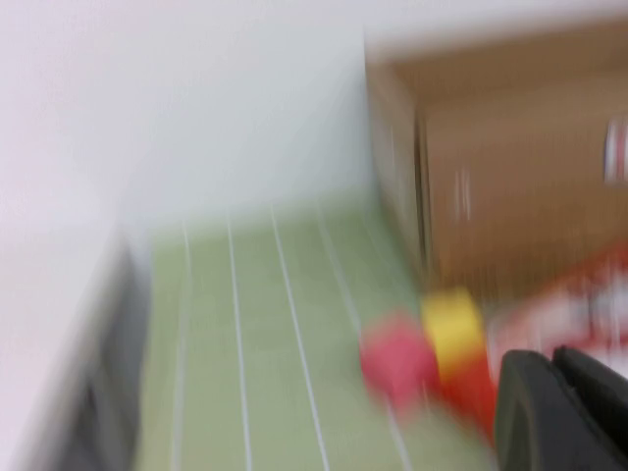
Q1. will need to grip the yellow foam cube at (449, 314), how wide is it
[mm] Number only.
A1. 39

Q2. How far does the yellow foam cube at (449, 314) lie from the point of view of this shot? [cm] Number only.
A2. 43.0

